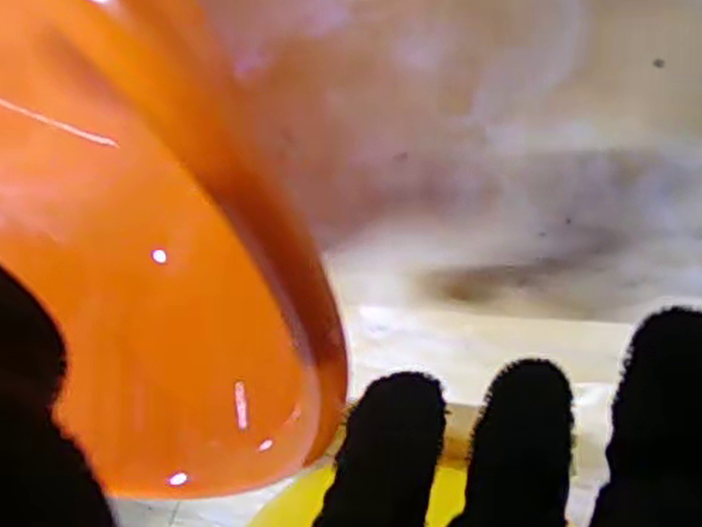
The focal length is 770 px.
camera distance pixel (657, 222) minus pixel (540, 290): -2.7 cm
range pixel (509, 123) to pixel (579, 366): 7.7 cm
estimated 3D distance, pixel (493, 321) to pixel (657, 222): 5.2 cm
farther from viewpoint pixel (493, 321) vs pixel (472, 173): pixel (493, 321)
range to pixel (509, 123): 12.6 cm
